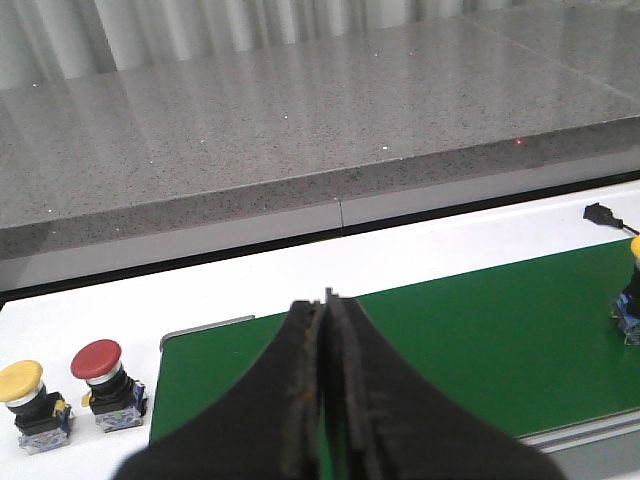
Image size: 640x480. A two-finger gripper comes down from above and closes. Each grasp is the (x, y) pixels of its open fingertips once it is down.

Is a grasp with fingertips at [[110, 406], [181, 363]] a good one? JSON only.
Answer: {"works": false, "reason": "finger_hits_object"}

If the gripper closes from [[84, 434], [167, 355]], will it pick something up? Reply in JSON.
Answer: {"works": false, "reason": "slips"}

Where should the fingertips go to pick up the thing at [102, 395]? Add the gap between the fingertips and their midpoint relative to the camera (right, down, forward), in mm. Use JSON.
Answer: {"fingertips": [[70, 402], [142, 358]], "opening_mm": 61, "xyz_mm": [-176, 134, 409]}

